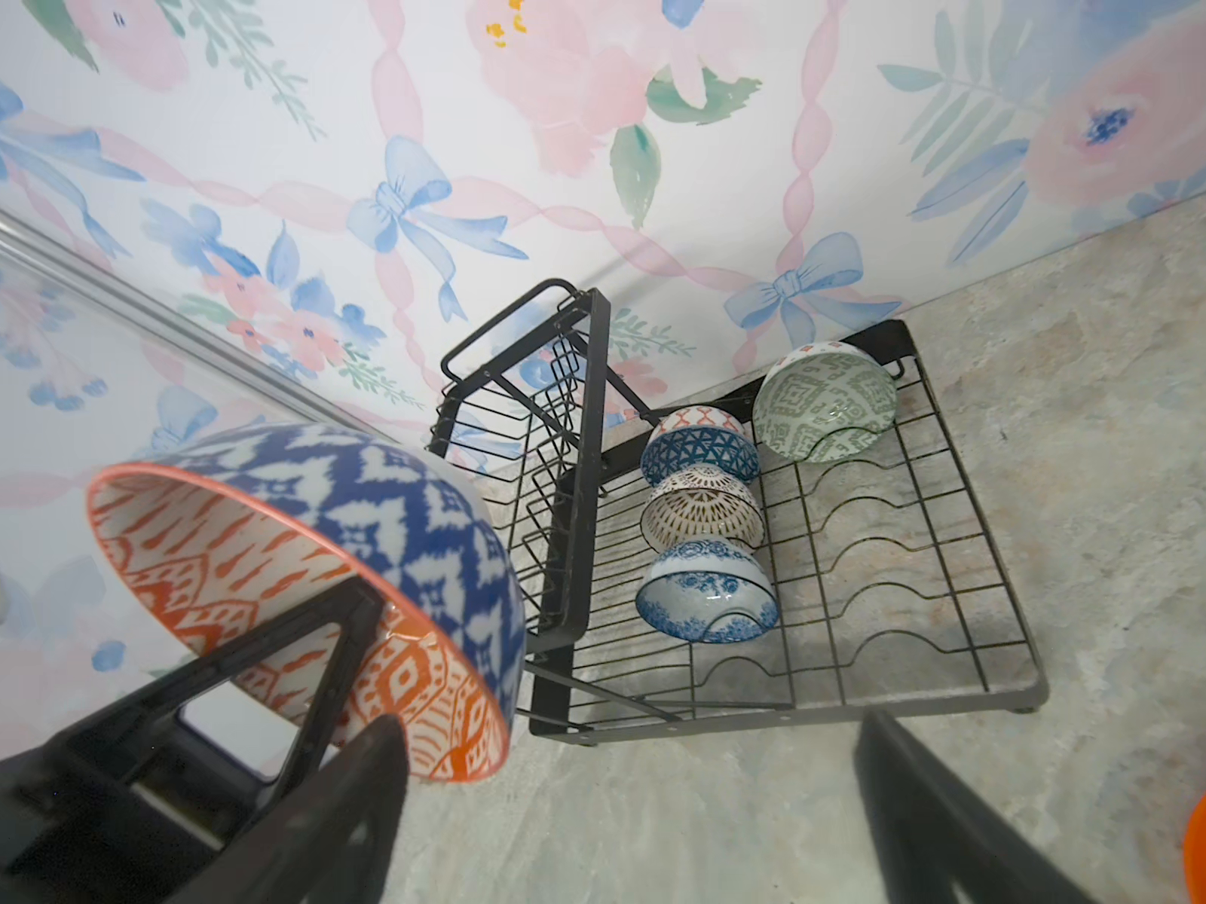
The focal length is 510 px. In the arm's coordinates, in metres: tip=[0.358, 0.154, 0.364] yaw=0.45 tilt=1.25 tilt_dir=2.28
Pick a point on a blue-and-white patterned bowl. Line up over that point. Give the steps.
Blue-and-white patterned bowl: pixel (687, 447)
Where the gripper would land: (972, 850)
Gap right in the picture ≈ -0.107 m
Gap up in the picture ≈ 0.282 m
Picture right, in the arm's axes = (cos(yaw), sin(yaw)) = (cos(0.45), sin(0.45)) = (0.900, 0.435)
Picture up, in the arm's axes = (-sin(yaw), cos(yaw)) = (-0.435, 0.900)
Move = gap right × picture right + gap up × picture up = -0.107 × (0.900, 0.435) + 0.282 × (-0.435, 0.900) = (-0.219, 0.207) m
New position = tip + move = (0.358, 0.154) + (-0.219, 0.207) = (0.139, 0.361) m
Distance to move = √((-0.219)² + 0.207²) = 0.301 m
Lined up already (within 0.02 m)? 0.301 ≥ 0.02, so no
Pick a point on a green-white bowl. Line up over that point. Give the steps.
Green-white bowl: pixel (828, 393)
Where the gripper would land: (972, 850)
Gap right in the picture ≈ 0.013 m (as if seen from straight overhead; perspective puts the point's pixel left of the landing spot)
Gap up in the picture ≈ 0.327 m
Picture right, in the arm's axes = (cos(yaw), sin(yaw)) = (cos(0.45), sin(0.45)) = (0.900, 0.435)
Picture up, in the arm's axes = (-sin(yaw), cos(yaw)) = (-0.435, 0.900)
Move = gap right × picture right + gap up × picture up = 0.013 × (0.900, 0.435) + 0.327 × (-0.435, 0.900) = (-0.131, 0.300) m
New position = tip + move = (0.358, 0.154) + (-0.131, 0.300) = (0.227, 0.454) m
Distance to move = √((-0.131)² + 0.300²) = 0.327 m
Lined up already (within 0.02 m)? 0.327 ≥ 0.02, so no
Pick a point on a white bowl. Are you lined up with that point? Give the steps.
White bowl: pixel (702, 503)
Where the gripper would land: (972, 850)
Gap right in the picture ≈ -0.105 m
Gap up in the picture ≈ 0.228 m
Picture right, in the arm's axes = (cos(yaw), sin(yaw)) = (cos(0.45), sin(0.45)) = (0.900, 0.435)
Picture up, in the arm's axes = (-sin(yaw), cos(yaw)) = (-0.435, 0.900)
Move = gap right × picture right + gap up × picture up = -0.105 × (0.900, 0.435) + 0.228 × (-0.435, 0.900) = (-0.194, 0.160) m
New position = tip + move = (0.358, 0.154) + (-0.194, 0.160) = (0.164, 0.314) m
Distance to move = √((-0.194)² + 0.160²) = 0.251 m
Lined up (within 0.02 m)? 0.251 ≥ 0.02, so no
